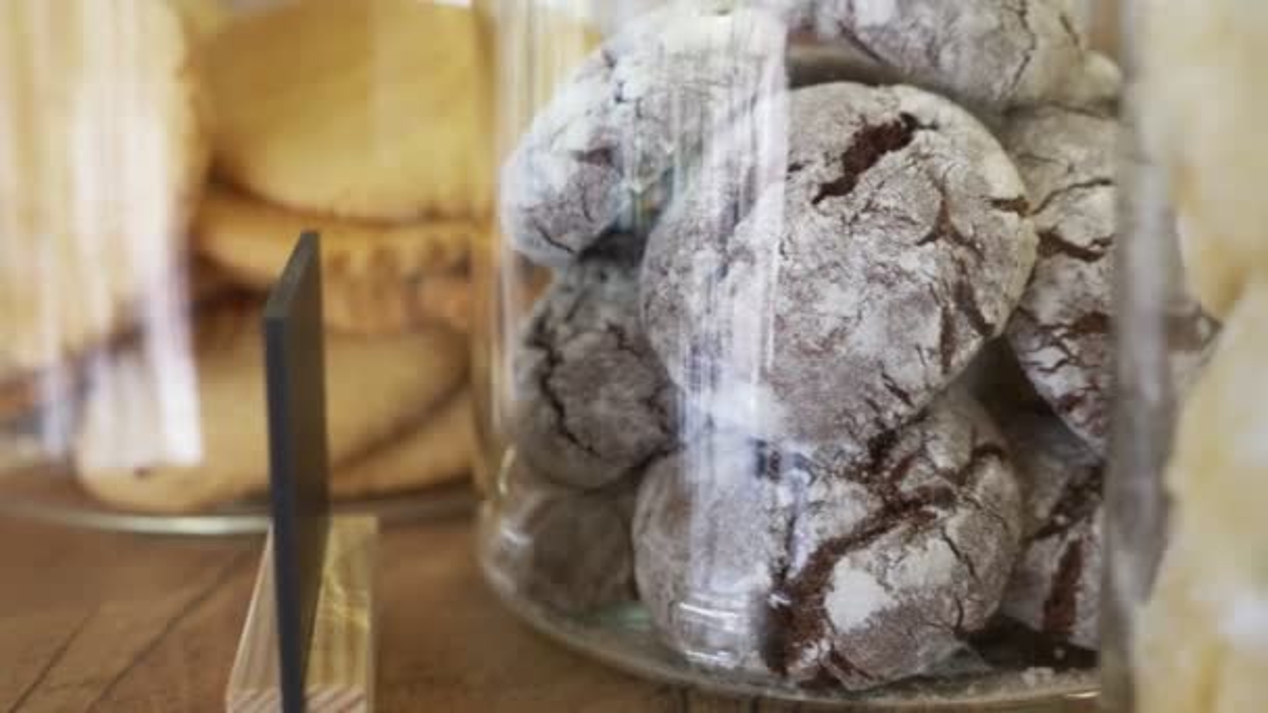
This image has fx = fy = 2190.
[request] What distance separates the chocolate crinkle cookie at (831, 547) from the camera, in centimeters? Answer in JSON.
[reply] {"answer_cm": 29.3}
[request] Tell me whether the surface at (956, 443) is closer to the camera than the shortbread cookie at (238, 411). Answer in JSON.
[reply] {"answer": true}
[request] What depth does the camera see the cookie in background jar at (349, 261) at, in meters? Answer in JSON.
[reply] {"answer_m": 0.383}
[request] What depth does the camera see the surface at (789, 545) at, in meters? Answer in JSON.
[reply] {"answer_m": 0.296}
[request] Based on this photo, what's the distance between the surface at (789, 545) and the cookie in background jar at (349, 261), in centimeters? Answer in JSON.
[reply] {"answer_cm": 12.0}
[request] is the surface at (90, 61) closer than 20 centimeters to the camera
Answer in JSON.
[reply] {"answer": false}
